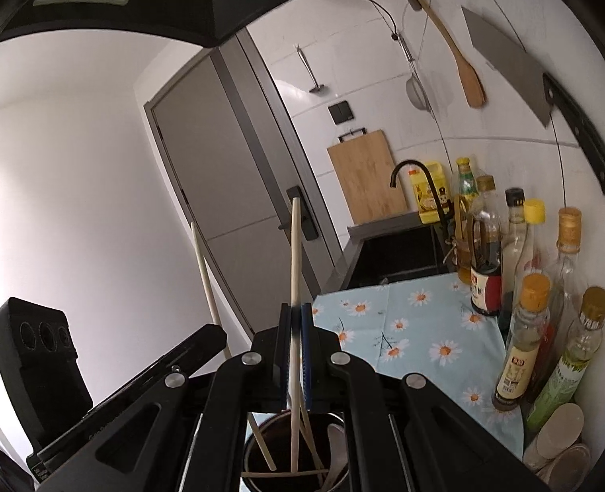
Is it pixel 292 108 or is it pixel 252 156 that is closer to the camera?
pixel 292 108

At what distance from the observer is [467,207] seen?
42.8 cm

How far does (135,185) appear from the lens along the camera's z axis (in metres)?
1.236

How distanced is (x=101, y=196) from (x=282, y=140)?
3.504 ft

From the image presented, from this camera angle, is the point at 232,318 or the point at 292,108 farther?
the point at 232,318

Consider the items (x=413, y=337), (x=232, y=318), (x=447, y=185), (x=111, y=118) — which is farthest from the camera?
(x=232, y=318)

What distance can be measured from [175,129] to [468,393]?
174.1 cm

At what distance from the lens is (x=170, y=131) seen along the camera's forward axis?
4.198 ft

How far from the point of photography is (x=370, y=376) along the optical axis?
6.9 centimetres

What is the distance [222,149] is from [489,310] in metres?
1.343

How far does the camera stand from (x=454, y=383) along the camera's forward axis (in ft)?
0.919

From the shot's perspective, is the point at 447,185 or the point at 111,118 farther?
the point at 111,118

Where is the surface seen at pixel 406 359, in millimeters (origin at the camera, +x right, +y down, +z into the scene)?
(189, 202, 376)

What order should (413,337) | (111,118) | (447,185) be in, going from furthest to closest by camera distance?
(111,118), (447,185), (413,337)

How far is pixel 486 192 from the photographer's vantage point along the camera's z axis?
0.317 meters

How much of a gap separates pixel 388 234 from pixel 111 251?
1414mm

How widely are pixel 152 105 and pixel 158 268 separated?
1115mm

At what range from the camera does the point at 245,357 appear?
0.078 m

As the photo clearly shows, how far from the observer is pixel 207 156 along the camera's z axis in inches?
49.97

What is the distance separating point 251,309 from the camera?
1650mm

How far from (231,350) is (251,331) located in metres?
0.215

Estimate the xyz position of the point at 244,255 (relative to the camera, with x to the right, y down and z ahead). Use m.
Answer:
(-0.354, 0.060, 1.469)

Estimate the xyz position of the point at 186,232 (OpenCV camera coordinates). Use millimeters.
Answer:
(-796, -96, 1542)
